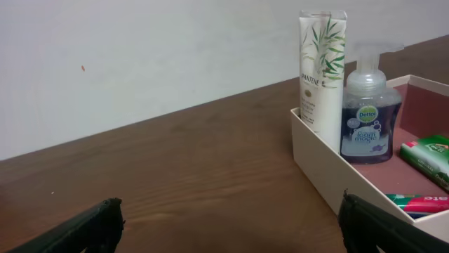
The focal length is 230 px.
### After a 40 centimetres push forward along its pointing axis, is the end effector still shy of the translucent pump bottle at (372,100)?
No

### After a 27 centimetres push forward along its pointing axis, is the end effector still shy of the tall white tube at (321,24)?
No

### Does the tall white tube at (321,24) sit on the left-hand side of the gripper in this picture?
No

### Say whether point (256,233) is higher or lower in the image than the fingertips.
Lower

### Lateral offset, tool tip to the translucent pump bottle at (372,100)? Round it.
Right 17 centimetres

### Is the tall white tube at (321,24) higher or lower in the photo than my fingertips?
Higher

